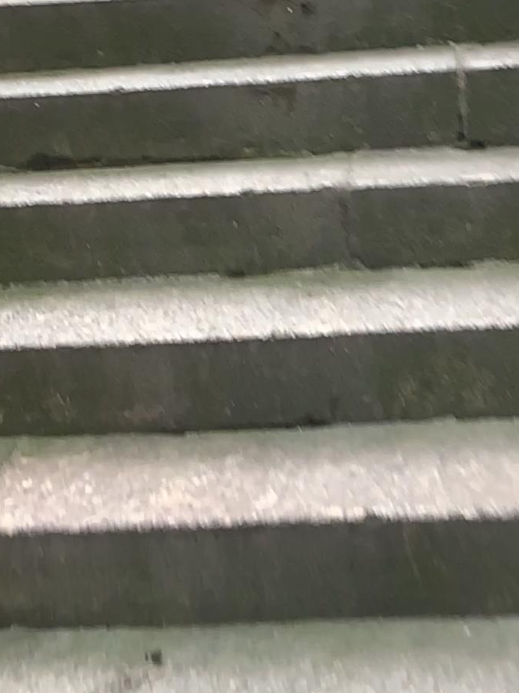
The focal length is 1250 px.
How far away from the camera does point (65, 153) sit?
100 inches

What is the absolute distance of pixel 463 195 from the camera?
7.27ft

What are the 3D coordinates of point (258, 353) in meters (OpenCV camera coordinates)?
(0.00, 0.01, 2.02)

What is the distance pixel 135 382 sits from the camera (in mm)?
2046

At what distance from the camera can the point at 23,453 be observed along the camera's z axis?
204 cm

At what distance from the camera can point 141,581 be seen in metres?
1.84

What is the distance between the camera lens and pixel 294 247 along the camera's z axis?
2.26 m

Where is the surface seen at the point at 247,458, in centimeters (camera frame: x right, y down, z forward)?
(-2, 17, 193)

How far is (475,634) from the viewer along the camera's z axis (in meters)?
1.71

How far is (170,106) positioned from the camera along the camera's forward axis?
2.58m

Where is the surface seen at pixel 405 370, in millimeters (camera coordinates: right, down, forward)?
(231, 38, 1989)

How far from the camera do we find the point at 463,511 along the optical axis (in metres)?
1.74
